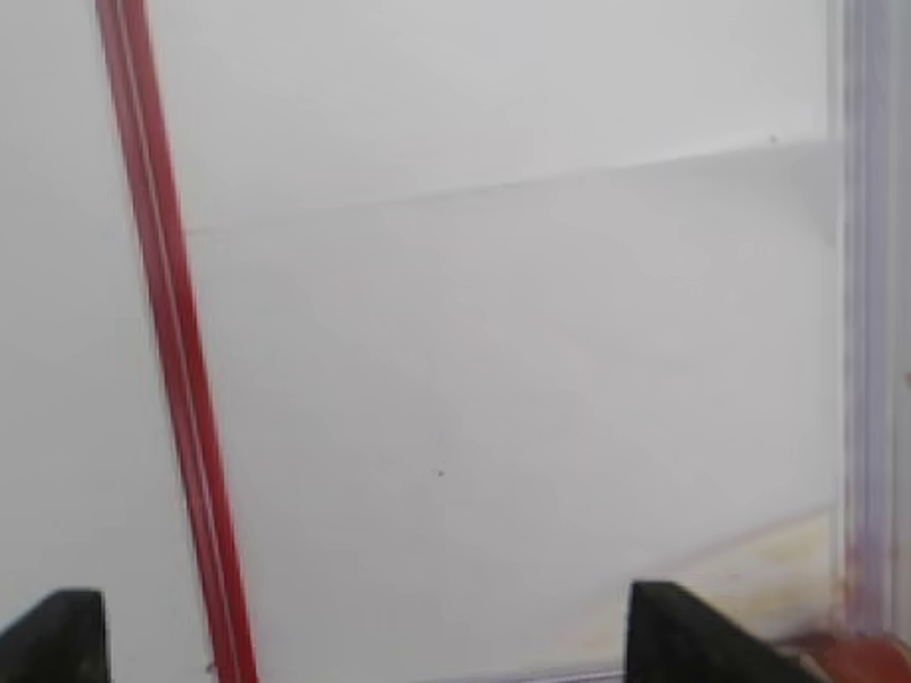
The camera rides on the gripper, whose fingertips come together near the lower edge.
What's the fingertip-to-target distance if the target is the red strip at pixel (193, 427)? about 13 centimetres
